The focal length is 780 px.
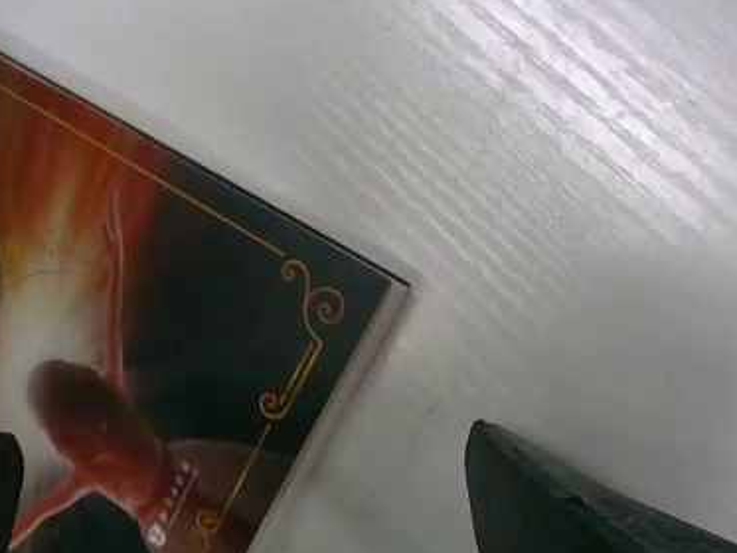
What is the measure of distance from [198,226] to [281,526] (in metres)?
0.07

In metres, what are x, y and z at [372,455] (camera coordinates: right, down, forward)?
(0.001, 0.038, 0.166)

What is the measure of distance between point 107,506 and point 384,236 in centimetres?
9.5

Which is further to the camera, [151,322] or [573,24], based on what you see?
[151,322]

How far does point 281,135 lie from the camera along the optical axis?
175mm

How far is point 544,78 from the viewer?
0.508 feet

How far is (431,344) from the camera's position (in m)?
0.16

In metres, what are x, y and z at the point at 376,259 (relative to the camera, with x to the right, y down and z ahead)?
(0.001, -0.003, 0.166)

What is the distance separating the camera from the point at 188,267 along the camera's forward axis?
0.17 meters

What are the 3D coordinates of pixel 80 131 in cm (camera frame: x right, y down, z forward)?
(-7.0, -3.5, 18.6)

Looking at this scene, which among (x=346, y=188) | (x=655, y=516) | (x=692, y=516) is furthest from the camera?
(x=346, y=188)

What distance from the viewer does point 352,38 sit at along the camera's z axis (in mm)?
169

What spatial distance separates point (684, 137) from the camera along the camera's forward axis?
146 mm

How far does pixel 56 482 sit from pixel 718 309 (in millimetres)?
155

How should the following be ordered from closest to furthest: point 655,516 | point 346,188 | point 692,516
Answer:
1. point 655,516
2. point 692,516
3. point 346,188

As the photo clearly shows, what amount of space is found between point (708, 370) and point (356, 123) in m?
0.08

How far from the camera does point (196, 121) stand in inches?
7.18

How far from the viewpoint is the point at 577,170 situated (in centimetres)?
15.2

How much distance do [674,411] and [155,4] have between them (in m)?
0.14

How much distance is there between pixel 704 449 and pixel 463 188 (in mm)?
65

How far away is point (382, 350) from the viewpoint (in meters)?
0.17

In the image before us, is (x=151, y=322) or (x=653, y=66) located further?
(x=151, y=322)
